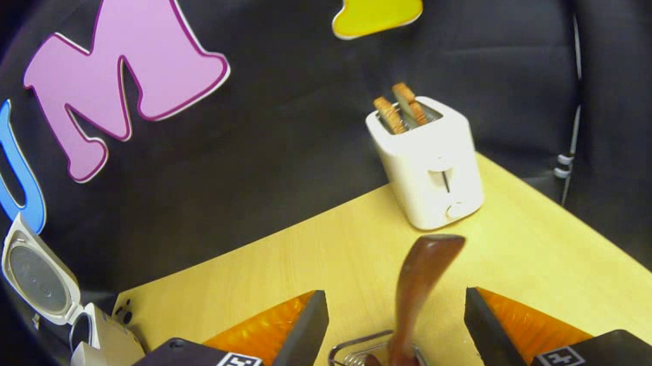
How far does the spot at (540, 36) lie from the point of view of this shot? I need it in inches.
13.4 in.
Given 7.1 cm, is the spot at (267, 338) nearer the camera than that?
No.
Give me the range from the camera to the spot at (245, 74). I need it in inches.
14.4 in.
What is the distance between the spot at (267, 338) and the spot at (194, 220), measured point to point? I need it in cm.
46.6 cm.
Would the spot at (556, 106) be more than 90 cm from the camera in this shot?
No.
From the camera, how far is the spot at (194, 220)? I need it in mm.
501 mm.
